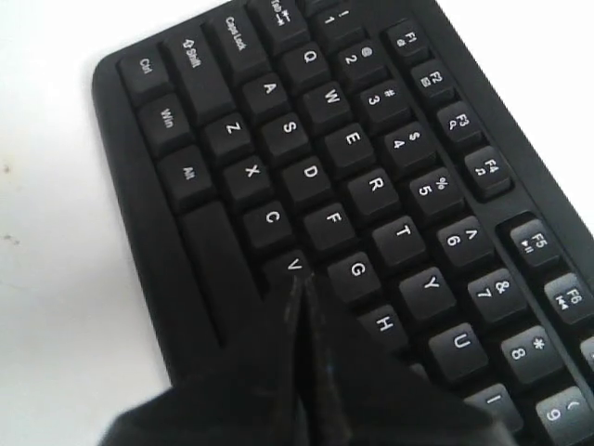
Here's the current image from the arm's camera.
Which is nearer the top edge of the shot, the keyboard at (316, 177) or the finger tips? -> the keyboard at (316, 177)
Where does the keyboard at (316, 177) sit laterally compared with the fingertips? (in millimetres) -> right: 6
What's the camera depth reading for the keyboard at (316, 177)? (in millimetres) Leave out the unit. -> 161
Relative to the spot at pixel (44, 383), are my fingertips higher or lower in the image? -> higher
